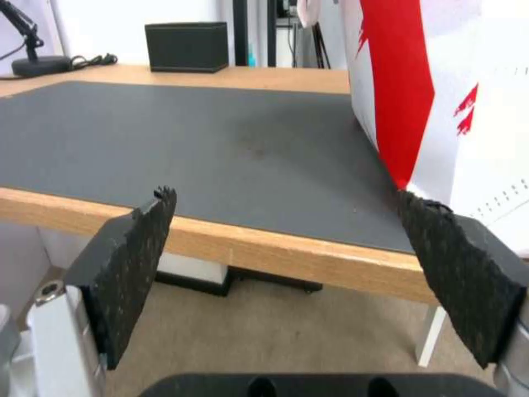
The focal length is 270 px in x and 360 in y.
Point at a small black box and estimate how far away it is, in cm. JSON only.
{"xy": [181, 47], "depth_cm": 74.2}
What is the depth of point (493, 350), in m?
0.08
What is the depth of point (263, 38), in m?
1.43
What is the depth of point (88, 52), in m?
0.96
